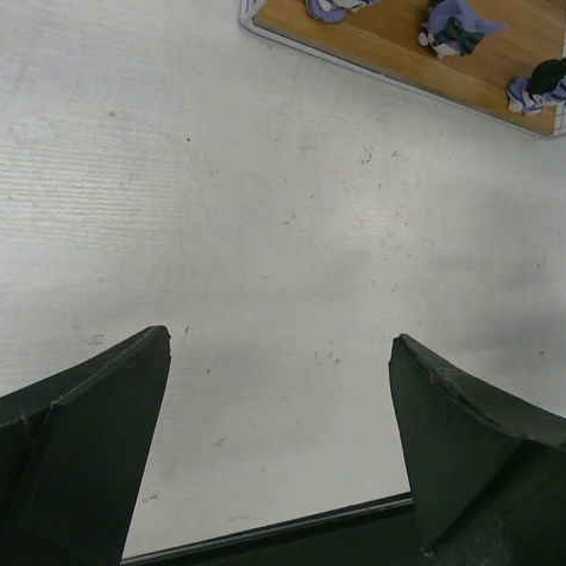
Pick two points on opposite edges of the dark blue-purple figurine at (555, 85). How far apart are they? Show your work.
True span ~ 3.3 cm
Endpoints: (550, 60), (560, 104)
Span in the image = sqrt((560 - 550)**2 + (104 - 60)**2) = 45 px
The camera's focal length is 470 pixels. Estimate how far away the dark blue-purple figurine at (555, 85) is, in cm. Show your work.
Distance = focal length * true span / span in the image = 470 * 3.3 / 45 = 34.5 cm
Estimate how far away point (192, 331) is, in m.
0.291
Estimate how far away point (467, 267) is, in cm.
39.1
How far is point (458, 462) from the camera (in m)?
0.087
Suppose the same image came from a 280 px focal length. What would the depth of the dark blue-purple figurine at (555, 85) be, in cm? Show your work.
Distance = focal length * true span / span in the image = 280 * 3.3 / 45 = 20.5 cm
